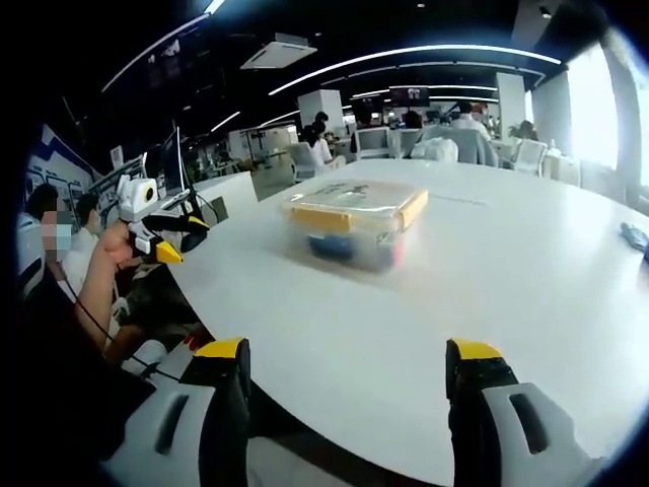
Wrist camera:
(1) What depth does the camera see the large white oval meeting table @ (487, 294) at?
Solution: 0.233 metres
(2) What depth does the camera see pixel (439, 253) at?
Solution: 0.328 metres
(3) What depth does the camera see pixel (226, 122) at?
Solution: 4.234 metres
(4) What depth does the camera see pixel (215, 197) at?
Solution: 1.780 metres
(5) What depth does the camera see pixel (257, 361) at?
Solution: 0.201 metres
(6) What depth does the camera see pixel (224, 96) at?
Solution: 3.472 metres
